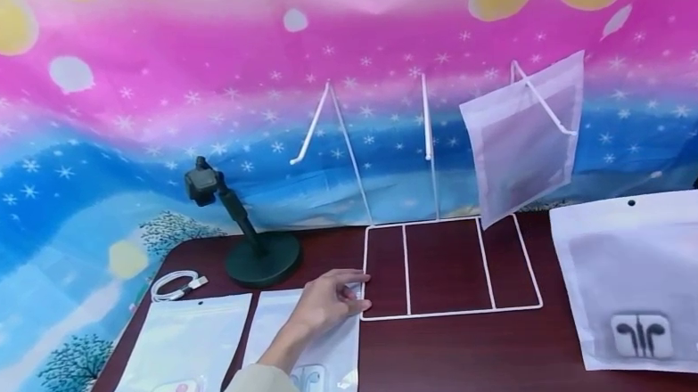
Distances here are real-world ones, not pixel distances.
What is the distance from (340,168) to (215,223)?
264 millimetres

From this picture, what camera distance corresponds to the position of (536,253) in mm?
627

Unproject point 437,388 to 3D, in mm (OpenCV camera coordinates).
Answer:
(108, 262, 488)

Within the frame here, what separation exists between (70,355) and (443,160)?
61.3 centimetres

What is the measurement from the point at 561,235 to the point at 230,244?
56.9 cm

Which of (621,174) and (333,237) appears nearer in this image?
(621,174)

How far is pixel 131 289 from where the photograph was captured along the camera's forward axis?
72.2 centimetres

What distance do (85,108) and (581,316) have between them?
630mm

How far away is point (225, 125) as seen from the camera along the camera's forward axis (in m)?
0.609

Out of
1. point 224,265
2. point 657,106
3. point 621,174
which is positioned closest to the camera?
point 657,106

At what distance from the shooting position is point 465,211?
2.320 feet

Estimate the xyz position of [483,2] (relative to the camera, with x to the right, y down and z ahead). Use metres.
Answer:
(0.140, -0.221, 0.458)

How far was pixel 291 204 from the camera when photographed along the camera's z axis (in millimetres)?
698

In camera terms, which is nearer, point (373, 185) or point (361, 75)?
point (361, 75)

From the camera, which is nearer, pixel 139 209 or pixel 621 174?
pixel 621 174

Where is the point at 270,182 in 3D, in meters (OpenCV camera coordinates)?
(-0.116, -0.020, 0.663)

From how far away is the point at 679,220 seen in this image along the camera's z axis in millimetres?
409

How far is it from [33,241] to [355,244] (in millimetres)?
449

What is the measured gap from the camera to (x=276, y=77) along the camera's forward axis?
57.0 centimetres

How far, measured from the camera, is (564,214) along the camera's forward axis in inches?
18.11

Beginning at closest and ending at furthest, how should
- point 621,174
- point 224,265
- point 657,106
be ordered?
1. point 657,106
2. point 621,174
3. point 224,265

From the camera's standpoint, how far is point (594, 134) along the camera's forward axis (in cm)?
59.8

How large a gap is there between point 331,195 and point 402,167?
12.5 cm
